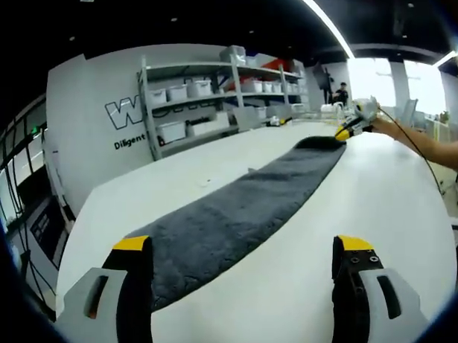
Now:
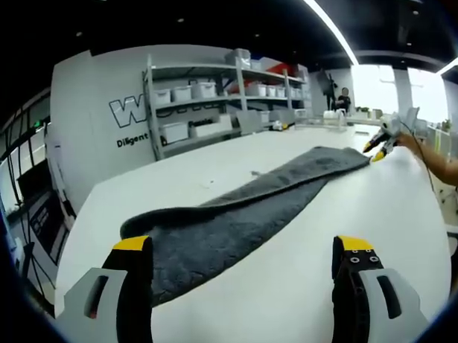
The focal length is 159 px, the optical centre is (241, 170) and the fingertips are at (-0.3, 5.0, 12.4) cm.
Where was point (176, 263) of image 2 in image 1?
[170, 268]
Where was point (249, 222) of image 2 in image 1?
[245, 222]
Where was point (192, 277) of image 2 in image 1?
[186, 282]
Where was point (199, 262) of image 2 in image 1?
[193, 266]
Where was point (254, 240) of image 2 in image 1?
[250, 241]
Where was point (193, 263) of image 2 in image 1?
[188, 267]
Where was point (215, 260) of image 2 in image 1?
[210, 263]
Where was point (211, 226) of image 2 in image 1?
[206, 228]
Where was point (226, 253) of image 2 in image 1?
[221, 256]
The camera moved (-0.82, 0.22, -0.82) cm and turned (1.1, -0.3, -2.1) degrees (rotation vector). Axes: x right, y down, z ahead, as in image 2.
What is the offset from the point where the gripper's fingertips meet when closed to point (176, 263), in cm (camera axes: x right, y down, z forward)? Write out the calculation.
In image 1: (170, 268)
Lens distortion: too large to triangulate
Depth by eye ≈ 17.0 cm
Right of the camera ≈ -8.6 cm
Down from the camera ≈ 12.3 cm
Offset = (right, down, depth) - fingertips = (-8.6, 12.3, 17.0) - (-0.3, 5.0, 12.4) = (-8.3, 7.3, 4.6) cm
Would the fingertips close on that exact spot? no
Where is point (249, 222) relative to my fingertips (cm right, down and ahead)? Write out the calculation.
In image 1: (245, 222)
Lens distortion: small
Without the rotation = (245, 222) rotated by (-1.1, 0.3, 2.1) degrees = (244, 226)
Shift in x = 244 - 249 = -5 px, too small to triangulate
Depth by eye ≈ 24.5 cm
Right of the camera ≈ 1.3 cm
Down from the camera ≈ 8.5 cm
Offset = (right, down, depth) - fingertips = (1.3, 8.5, 24.5) - (-0.3, 5.0, 12.4) = (1.6, 3.5, 12.1) cm
Would the fingertips close on that exact spot? no
